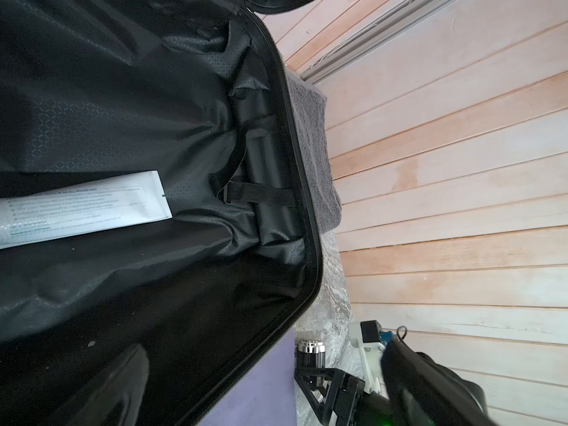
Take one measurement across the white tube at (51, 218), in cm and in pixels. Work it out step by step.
Physical size ≈ 3.1 cm
Edge pixels: (46, 192), (55, 238)
Size in pixels = √((55 - 46)² + (238 - 192)²) = 47 px
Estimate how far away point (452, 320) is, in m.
0.544
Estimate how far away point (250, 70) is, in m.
0.306
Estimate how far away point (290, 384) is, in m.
0.380
